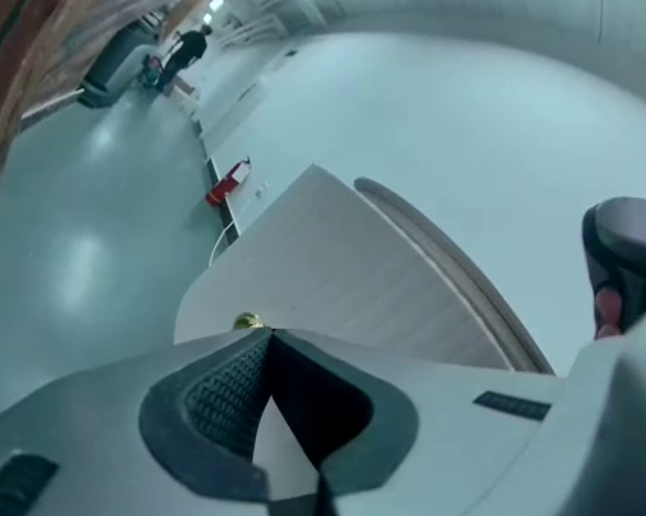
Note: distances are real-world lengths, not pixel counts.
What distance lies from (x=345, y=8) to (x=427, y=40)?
1474 mm

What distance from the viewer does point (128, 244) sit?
28.81 inches

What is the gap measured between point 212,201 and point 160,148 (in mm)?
672

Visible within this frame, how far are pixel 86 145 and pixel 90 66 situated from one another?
1.628 ft

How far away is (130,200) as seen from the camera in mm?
851

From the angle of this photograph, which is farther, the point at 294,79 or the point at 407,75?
the point at 294,79

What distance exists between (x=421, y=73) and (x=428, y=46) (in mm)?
349

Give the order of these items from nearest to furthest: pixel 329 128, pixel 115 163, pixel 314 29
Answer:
pixel 115 163, pixel 329 128, pixel 314 29

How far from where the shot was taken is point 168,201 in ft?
3.768

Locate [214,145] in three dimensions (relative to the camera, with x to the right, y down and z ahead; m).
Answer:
(-1.206, -1.274, 2.198)

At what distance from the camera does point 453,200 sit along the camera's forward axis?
2.955 feet

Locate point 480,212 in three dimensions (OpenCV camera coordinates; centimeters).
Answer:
(61.5, -15.3, 83.5)

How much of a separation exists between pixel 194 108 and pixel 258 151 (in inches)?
119.52

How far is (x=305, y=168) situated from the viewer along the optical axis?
136.1 cm

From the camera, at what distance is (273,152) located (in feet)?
5.188

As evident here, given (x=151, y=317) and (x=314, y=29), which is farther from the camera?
(x=314, y=29)

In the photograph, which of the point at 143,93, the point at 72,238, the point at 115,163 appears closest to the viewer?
the point at 72,238

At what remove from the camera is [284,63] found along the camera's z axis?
7.083 feet

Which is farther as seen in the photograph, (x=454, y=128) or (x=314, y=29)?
(x=314, y=29)

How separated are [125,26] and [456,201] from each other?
6.413 feet

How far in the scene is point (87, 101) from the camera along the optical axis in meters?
0.732

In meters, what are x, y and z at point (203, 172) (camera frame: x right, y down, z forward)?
(-1.128, -0.806, 1.891)

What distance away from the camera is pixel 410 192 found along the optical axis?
3.286 feet
